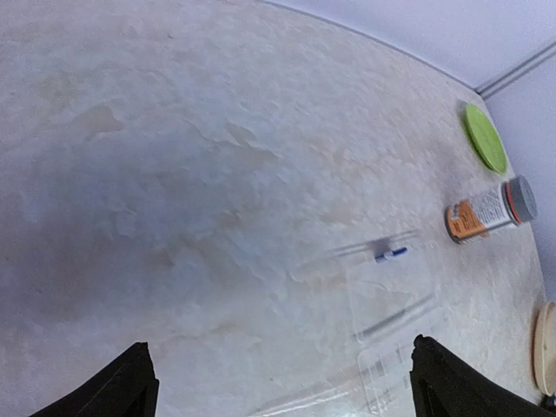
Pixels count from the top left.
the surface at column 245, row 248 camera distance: 0.210 m
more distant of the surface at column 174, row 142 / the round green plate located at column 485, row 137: The round green plate located at column 485, row 137
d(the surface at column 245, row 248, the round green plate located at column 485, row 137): 0.539 m
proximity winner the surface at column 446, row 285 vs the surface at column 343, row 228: The surface at column 343, row 228
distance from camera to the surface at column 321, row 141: 0.278 m
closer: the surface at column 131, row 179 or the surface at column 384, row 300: The surface at column 131, row 179
